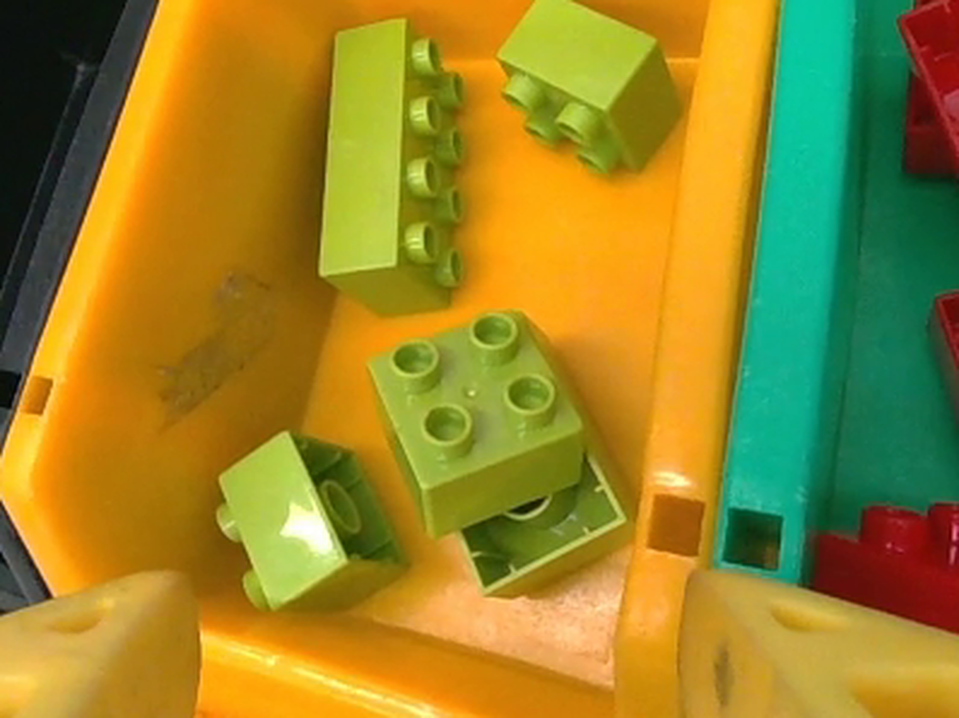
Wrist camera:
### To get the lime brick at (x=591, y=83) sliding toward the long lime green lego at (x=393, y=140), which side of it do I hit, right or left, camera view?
right

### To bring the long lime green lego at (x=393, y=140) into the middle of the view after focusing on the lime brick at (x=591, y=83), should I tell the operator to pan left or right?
left

